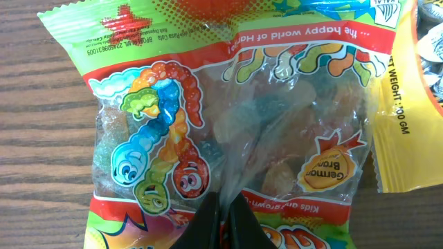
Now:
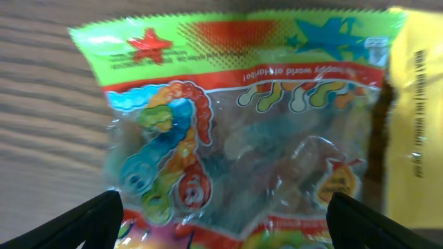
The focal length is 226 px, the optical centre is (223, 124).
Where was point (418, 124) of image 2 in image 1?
[392, 77]
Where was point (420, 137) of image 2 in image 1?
[397, 91]
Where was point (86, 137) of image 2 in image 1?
[53, 173]
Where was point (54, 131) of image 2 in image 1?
[19, 175]
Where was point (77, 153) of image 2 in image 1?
[47, 191]
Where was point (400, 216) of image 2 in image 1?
[396, 180]
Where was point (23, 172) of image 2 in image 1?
out of view
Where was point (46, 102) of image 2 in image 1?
[5, 146]
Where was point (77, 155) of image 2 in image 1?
[47, 194]
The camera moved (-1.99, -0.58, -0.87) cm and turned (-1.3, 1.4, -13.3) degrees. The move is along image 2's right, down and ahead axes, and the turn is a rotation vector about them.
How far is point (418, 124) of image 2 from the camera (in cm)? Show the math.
In image 1: (392, 77)
Lens distortion: small
Without the rotation = (392, 77) rotated by (1.3, -1.4, 13.3) degrees = (391, 112)
Parallax in x = 391 − 418 = -27 px
Pixels from centre = 391 − 223 = 168 px
Depth = (focal length × move right − pixels from centre × move ahead) ÷ parallax = (226 × (-1.99) − 168 × (-0.87)) ÷ (-27) = (-449.74 − (-146.16)) ÷ (-27) = -303.58 ÷ (-27) = 11.2 cm
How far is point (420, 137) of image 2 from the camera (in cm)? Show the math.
In image 1: (397, 91)
Lens distortion: small
Without the rotation = (397, 91) rotated by (1.3, -1.4, 13.3) degrees = (392, 126)
Parallax in x = 392 − 420 = -28 px
Pixels from centre = 392 − 223 = 169 px
Depth = (focal length × move right − pixels from centre × move ahead) ÷ parallax = (226 × (-1.99) − 169 × (-0.87)) ÷ (-28) = (-449.74 − (-147.03)) ÷ (-28) = -302.71 ÷ (-28) = 10.8 cm
